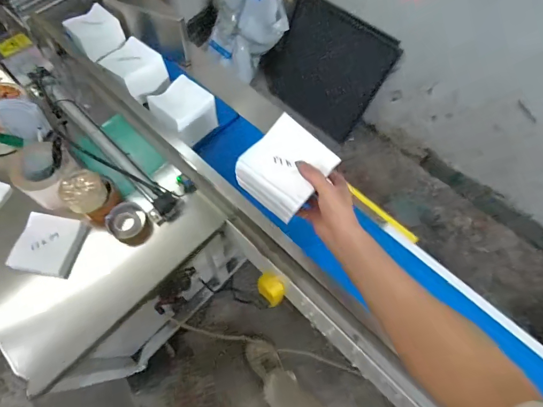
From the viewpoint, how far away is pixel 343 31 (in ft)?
4.76

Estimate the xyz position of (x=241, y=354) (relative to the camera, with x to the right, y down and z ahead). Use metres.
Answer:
(-0.124, 0.566, 1.308)

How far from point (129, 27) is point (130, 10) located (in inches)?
1.65

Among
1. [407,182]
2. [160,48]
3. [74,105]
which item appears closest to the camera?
[74,105]

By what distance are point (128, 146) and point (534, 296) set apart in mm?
1746

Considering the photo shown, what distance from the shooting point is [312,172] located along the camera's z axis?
1.656 ft

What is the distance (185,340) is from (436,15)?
152.4 cm

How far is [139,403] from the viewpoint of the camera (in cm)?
121.7

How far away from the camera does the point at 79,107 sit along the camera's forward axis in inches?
30.68

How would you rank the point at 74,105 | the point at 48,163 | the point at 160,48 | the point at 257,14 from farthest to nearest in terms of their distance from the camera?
1. the point at 257,14
2. the point at 160,48
3. the point at 74,105
4. the point at 48,163

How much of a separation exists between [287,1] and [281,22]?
4.20 inches

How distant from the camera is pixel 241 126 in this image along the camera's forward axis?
0.83 metres

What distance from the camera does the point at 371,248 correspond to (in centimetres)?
46.6

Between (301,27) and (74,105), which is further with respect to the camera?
(301,27)

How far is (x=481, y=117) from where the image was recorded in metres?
1.39

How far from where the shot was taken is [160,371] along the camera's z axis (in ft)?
4.14

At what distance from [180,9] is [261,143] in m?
1.56

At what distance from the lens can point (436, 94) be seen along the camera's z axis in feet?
4.70

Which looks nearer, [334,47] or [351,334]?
[351,334]

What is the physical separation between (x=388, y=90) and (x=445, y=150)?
37.5cm

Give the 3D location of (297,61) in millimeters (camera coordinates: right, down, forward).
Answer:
(127, -722, 1628)

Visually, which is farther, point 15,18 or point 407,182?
point 407,182

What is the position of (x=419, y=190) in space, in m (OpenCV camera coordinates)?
(0.677, -0.070, 1.621)
